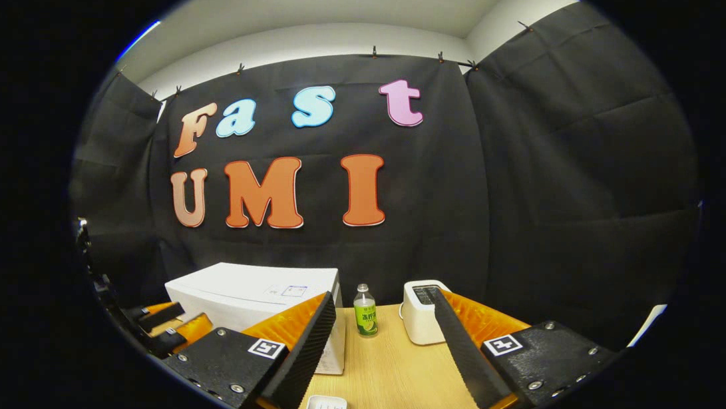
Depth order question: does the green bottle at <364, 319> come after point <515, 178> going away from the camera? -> No.
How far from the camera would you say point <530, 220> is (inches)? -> Roughly 24.7 in.
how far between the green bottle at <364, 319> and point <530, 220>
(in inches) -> Roughly 27.8 in.
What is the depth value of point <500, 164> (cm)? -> Roughly 78.9 cm.
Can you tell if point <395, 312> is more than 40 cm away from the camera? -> Yes.
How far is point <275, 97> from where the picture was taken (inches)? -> Roughly 32.1 in.
